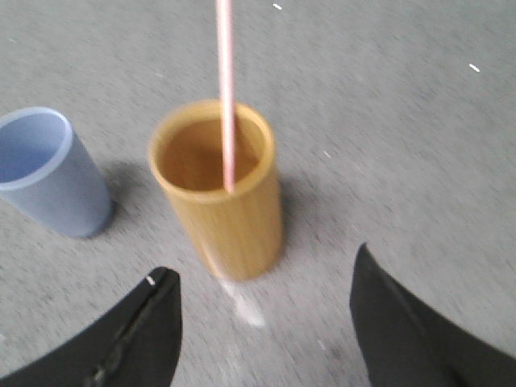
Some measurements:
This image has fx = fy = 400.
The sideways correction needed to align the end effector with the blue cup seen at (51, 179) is 16 cm to the left.
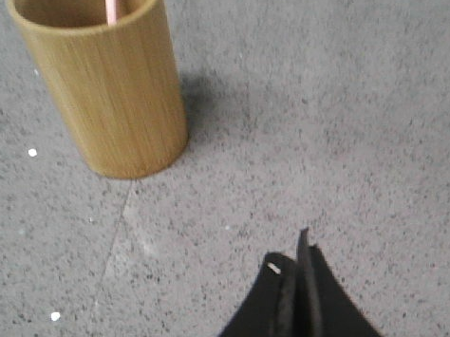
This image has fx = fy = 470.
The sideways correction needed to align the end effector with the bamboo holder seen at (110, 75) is 10 cm to the left.
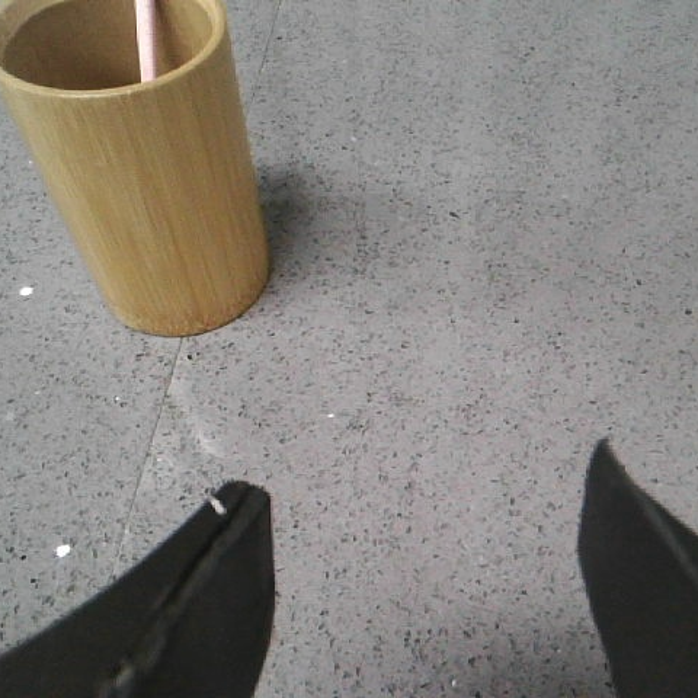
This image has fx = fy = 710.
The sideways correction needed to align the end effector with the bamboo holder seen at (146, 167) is 10 cm to the left.
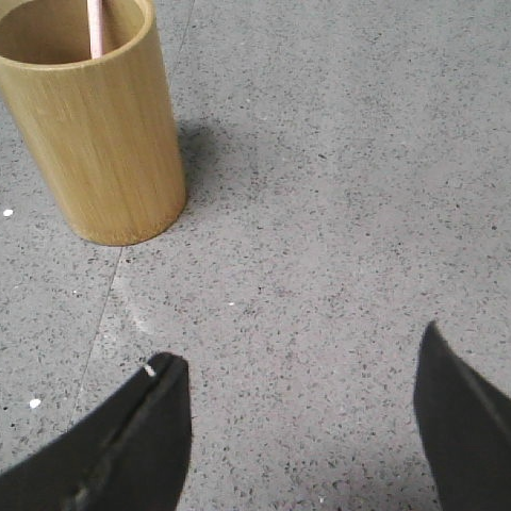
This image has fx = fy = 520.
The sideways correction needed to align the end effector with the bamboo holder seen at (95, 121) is 10 cm to the left.
